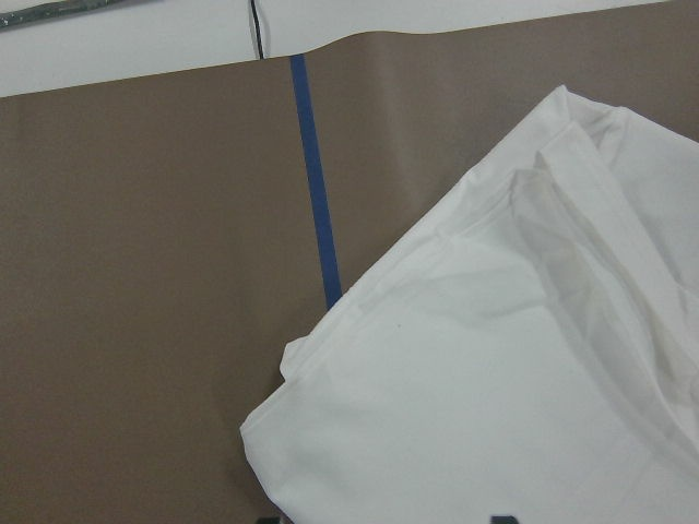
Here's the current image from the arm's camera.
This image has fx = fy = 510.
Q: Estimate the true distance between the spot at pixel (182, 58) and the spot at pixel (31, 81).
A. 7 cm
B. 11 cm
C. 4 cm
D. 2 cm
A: B
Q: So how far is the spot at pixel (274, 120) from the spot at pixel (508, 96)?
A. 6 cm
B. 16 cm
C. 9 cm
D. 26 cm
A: B
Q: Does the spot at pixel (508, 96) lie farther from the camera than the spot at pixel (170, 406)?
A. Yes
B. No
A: A
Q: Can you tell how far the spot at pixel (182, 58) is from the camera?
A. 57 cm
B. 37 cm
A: B
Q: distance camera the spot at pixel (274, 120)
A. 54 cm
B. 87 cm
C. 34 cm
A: C
